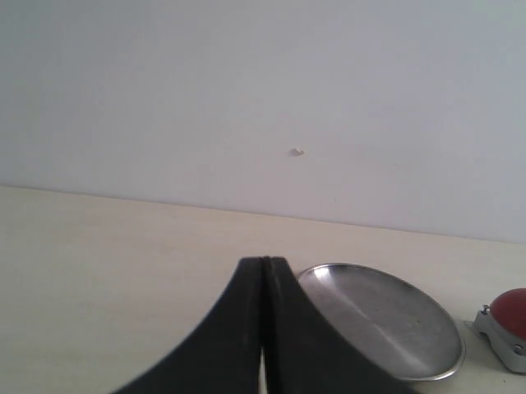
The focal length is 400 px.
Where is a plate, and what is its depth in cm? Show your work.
Position in the image: (386, 315)
Edge pixels: (315, 266), (455, 368)
Size in pixels = √((455 − 315)² + (368 − 266)²) = 173 px
True size ≈ 19.7 cm
Depth = focal length × true size / size in pixels = 400 × 19.7 / 173 = 45.5 cm
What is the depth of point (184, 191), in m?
0.715
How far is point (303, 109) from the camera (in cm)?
67.8
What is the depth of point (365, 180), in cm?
73.5
